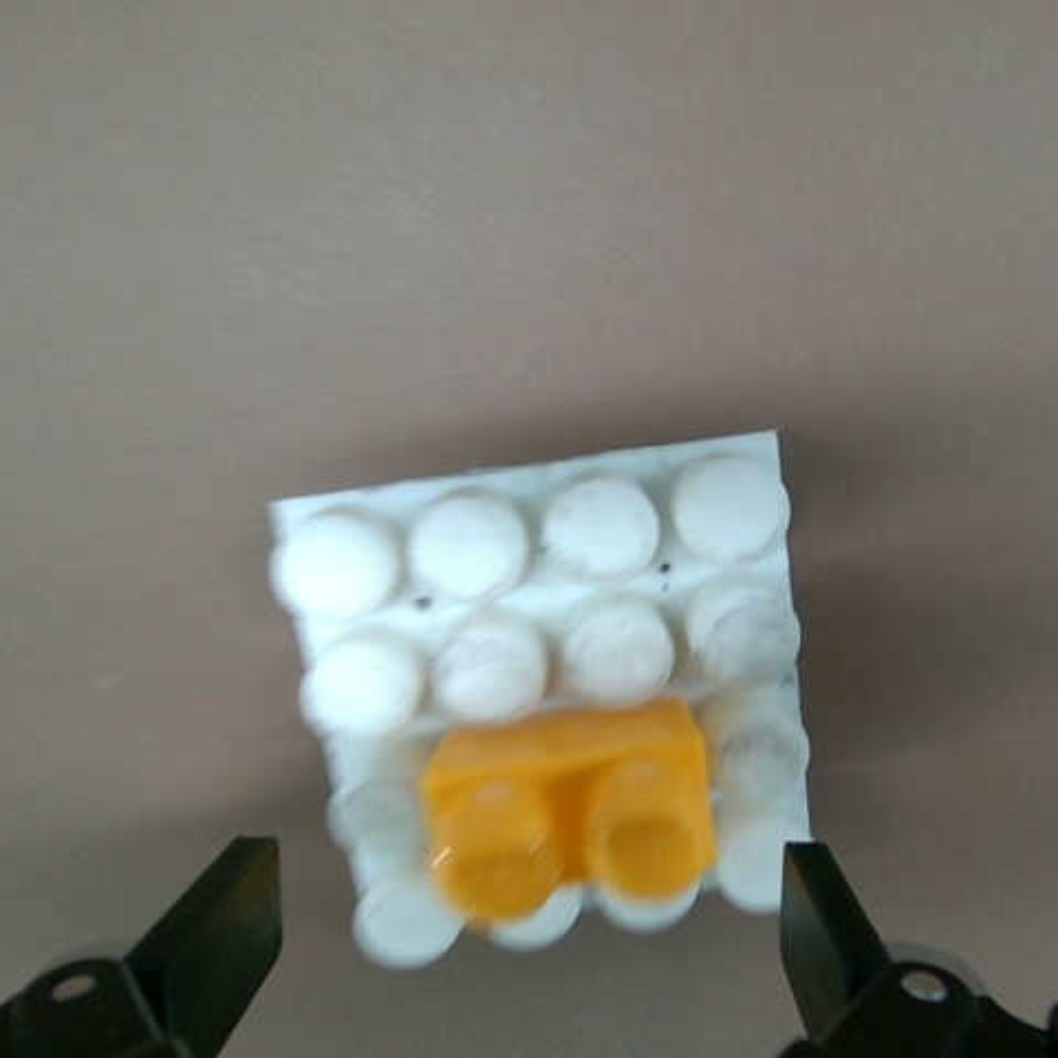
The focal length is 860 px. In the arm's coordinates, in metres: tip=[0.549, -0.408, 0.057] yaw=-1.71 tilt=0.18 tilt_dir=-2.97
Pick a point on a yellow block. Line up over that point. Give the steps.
Yellow block: pixel (571, 805)
Spot straight below the gripper: (535, 830)
Error right in the picture ≈ 0.008 m
Error up in the picture ≈ -0.002 m
Picture right, in the arm's axes = (cos(yaw), sin(yaw)) = (cos(-1.71), sin(-1.71)) = (-0.139, -0.990)
Picture up, in the arm's axes = (-sin(yaw), cos(yaw)) = (0.990, -0.139)
Move = error right · picture right + error up · picture up = 0.008 · (-0.139, -0.990) + (-0.002) · (0.990, -0.139) = (-0.003, -0.008) m
Target = tip + move = (0.549, -0.408) + (-0.003, -0.008) = (0.546, -0.416) m
Distance to move = √((-0.003)² + (-0.008)²) = 0.009 m
Lined up before the move (within 0.02 m)? 0.009 < 0.02, so yes
